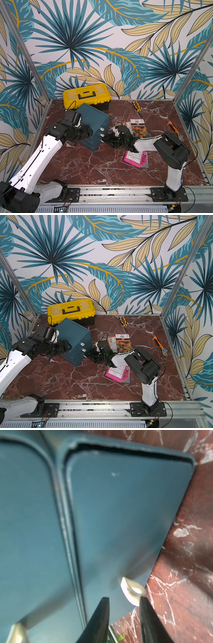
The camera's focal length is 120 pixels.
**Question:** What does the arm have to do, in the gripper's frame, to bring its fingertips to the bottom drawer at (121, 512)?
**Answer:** 0.1 cm left, 6.9 cm up, 0.1 cm back

